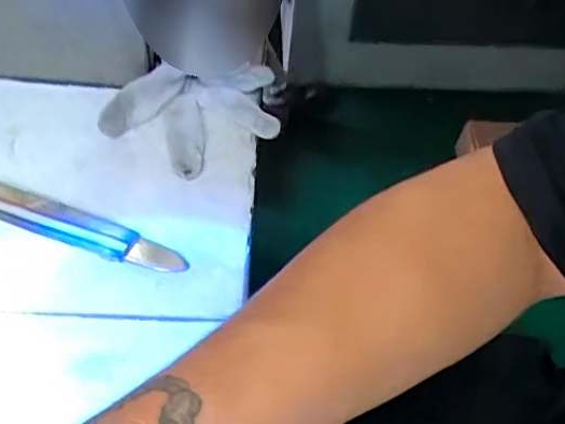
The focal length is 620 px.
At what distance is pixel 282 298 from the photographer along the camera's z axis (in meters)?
0.263

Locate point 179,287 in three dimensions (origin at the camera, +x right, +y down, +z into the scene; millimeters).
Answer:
(-71, 52, 425)

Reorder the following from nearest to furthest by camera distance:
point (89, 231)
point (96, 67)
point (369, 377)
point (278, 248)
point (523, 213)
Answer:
point (369, 377) < point (523, 213) < point (89, 231) < point (96, 67) < point (278, 248)

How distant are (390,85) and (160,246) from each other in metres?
1.026

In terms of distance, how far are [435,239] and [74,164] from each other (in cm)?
29.2

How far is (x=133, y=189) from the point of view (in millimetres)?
455

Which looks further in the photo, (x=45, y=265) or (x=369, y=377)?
(x=45, y=265)

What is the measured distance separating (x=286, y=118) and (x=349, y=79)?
190mm

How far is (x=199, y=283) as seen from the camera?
42.6 centimetres

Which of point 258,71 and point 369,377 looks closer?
point 369,377

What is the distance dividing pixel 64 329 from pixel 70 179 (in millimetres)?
115

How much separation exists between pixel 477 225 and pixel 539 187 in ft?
0.120

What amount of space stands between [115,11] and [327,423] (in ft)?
1.062

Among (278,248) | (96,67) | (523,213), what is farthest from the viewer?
(278,248)

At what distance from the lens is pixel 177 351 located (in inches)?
15.95

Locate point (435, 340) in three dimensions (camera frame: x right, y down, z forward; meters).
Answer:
(0.072, 0.061, 0.290)

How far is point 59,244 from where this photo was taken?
1.393 ft

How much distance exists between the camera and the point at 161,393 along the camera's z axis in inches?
8.75

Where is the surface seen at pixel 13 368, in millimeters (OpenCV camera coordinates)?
(-170, 99, 397)

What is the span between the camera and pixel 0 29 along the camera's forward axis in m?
0.476

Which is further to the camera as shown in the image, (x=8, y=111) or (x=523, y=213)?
(x=8, y=111)

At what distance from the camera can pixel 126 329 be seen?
0.408 m

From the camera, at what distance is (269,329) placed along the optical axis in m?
0.245
